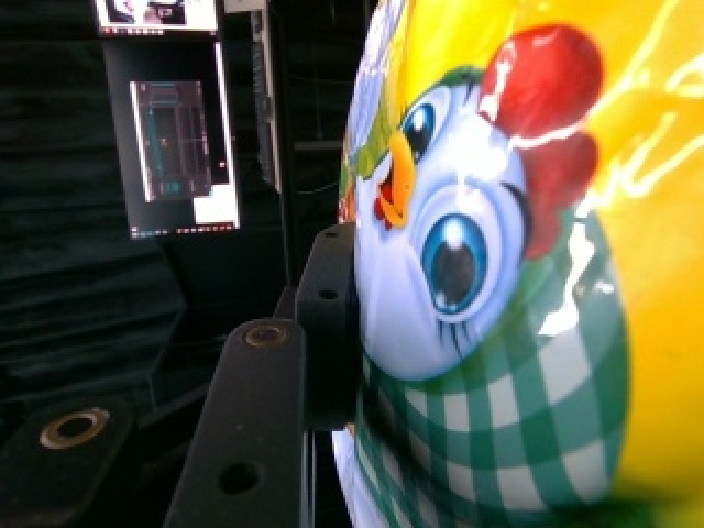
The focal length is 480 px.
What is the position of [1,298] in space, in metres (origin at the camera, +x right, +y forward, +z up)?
(-1.486, 2.159, -0.146)

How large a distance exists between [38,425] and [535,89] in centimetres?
8.0

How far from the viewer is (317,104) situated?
194.9cm

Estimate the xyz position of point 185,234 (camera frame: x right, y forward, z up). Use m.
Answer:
(-0.566, 1.700, 0.102)

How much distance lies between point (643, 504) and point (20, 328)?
103.01 inches

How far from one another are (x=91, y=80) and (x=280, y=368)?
229.8 centimetres

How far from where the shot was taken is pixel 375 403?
9.0 cm

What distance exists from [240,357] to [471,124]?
0.05 m

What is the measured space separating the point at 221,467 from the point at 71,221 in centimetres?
238.0

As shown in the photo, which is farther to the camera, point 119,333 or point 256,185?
point 119,333

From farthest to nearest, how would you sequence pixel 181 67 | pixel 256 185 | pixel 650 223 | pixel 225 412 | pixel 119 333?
1. pixel 119 333
2. pixel 256 185
3. pixel 181 67
4. pixel 225 412
5. pixel 650 223

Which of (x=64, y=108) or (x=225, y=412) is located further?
(x=64, y=108)

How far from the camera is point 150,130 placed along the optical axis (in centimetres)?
163.9

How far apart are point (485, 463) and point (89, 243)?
238.9 centimetres

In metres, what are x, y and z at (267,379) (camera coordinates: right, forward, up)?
(-0.013, 0.075, -0.018)

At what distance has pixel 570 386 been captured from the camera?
2.08 inches

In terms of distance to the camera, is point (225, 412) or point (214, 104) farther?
point (214, 104)

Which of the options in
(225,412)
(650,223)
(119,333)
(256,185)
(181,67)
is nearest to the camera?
(650,223)

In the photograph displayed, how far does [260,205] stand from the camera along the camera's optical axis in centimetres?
194.5

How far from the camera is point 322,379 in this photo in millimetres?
96

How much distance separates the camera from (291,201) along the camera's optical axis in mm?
1220

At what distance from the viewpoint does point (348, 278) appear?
0.10 m

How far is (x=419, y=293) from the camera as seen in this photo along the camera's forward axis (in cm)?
7.4
